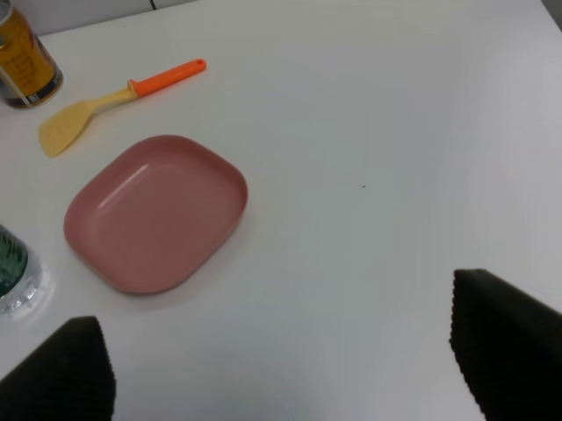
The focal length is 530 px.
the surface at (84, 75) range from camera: 60.4 centimeters
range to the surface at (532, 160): 45.4 centimeters
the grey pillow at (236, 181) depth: not visible
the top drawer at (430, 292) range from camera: not in this picture
